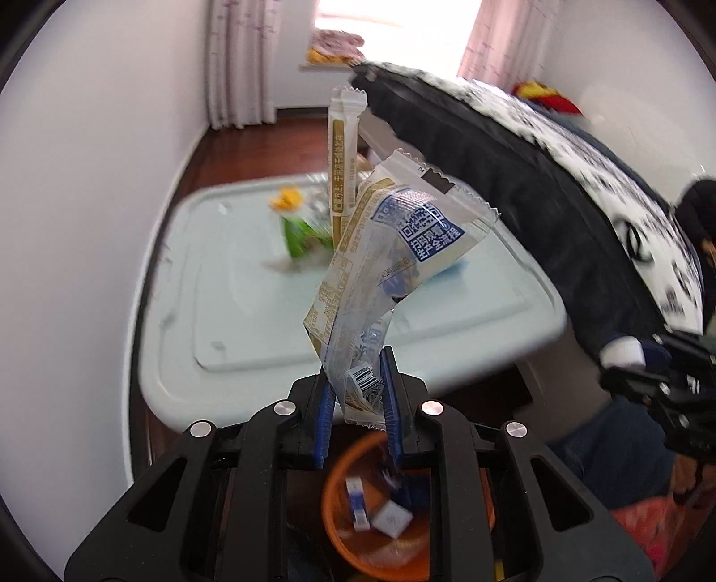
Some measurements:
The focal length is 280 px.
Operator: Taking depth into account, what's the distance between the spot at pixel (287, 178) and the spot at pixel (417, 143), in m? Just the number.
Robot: 0.540
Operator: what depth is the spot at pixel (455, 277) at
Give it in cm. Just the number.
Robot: 42.0
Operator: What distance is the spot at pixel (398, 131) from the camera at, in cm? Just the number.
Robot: 89.5
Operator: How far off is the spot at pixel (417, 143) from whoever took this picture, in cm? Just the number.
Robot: 83.3
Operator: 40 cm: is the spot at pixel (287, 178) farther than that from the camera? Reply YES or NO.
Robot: YES
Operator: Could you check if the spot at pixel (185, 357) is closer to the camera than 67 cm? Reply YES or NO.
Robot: YES
